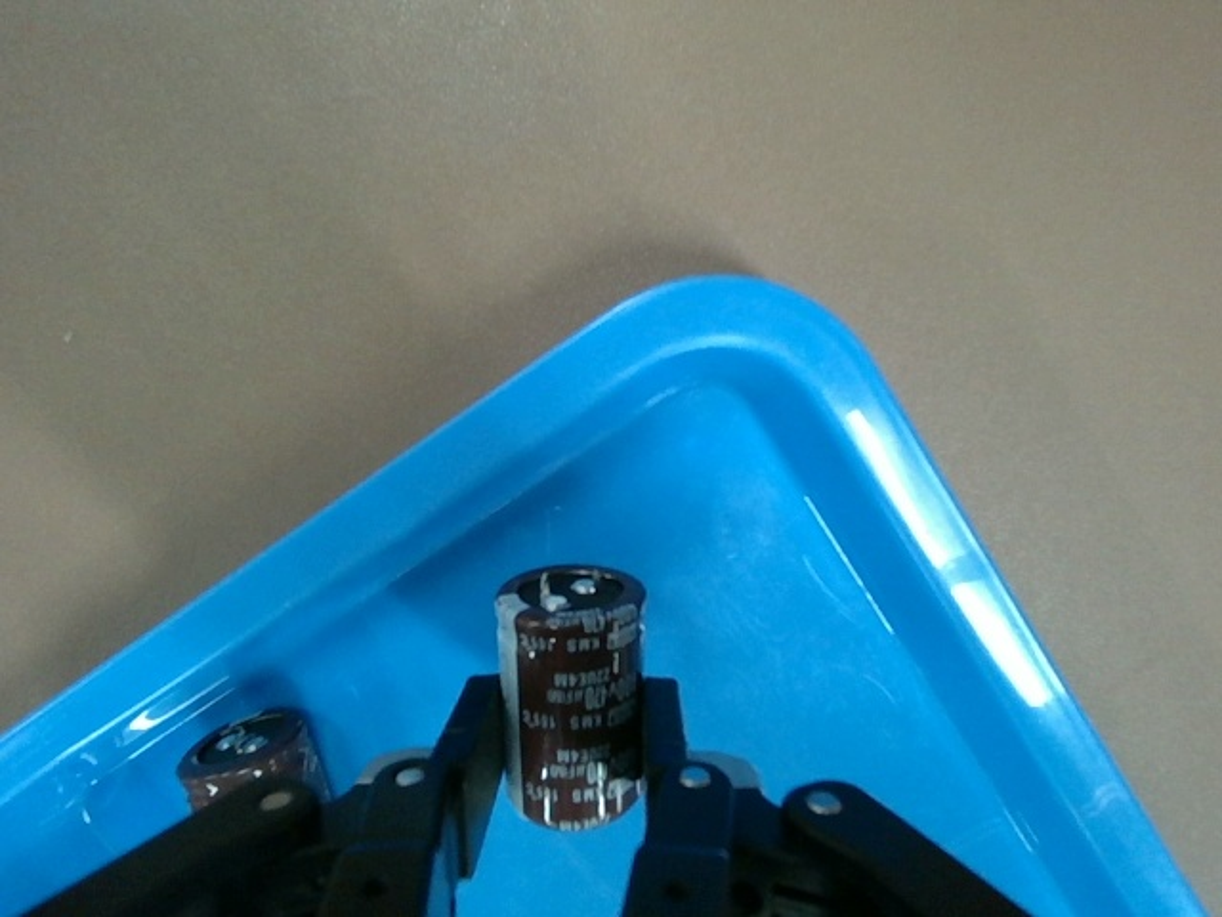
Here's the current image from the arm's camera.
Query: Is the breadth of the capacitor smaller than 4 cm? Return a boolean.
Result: True
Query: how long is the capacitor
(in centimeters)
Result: Roughly 5 cm
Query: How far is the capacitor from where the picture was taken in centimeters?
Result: Roughly 14 cm
